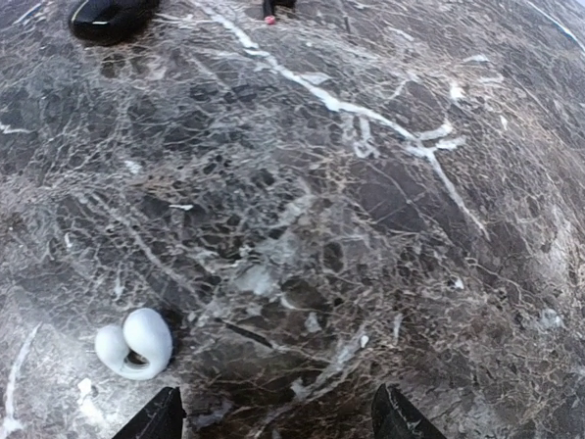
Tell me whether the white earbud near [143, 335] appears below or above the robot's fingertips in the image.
In the image, the white earbud near [143, 335] is above the robot's fingertips.

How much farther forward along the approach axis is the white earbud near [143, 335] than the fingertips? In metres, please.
Approx. 0.012 metres.

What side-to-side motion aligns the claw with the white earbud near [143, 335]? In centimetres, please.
Should be 4.2 centimetres left.

